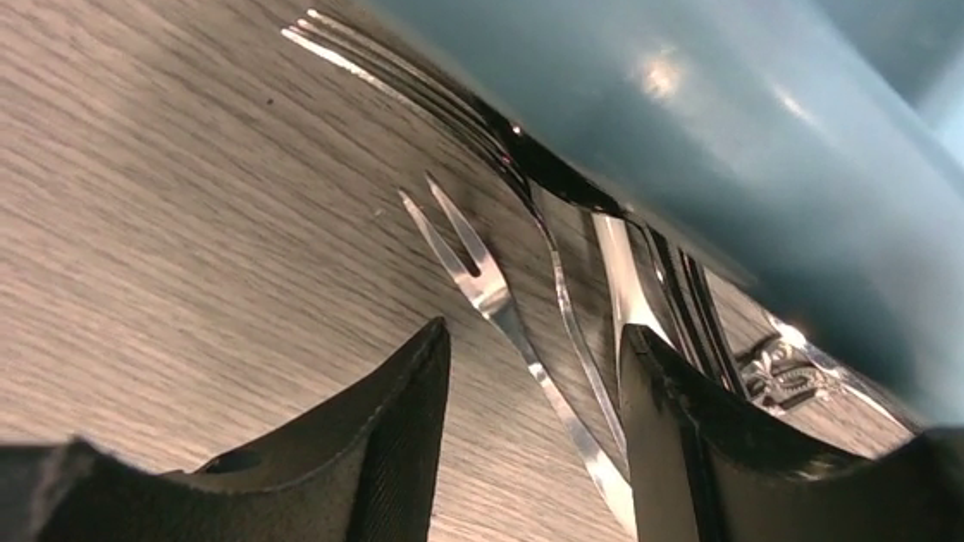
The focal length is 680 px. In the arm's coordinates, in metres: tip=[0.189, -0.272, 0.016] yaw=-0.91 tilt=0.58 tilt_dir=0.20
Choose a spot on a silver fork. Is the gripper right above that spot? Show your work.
Silver fork: pixel (488, 291)
Going straight down, the gripper lands at: (529, 329)
Error right in the picture ≈ -0.009 m
Error up in the picture ≈ 0.011 m
Picture right, in the arm's axes = (cos(yaw), sin(yaw)) = (cos(-0.91), sin(-0.91)) = (0.614, -0.790)
Picture up, in the arm's axes = (-sin(yaw), cos(yaw)) = (0.790, 0.614)
Move = error right · picture right + error up · picture up = -0.009 · (0.614, -0.790) + 0.011 · (0.790, 0.614) = (0.003, 0.014) m
Target = tip + move = (0.189, -0.272) + (0.003, 0.014) = (0.192, -0.258) m
Length of the move = √(0.003² + 0.014²) = 0.014 m
Lined up (within 0.02 m)? 0.014 < 0.02, so yes
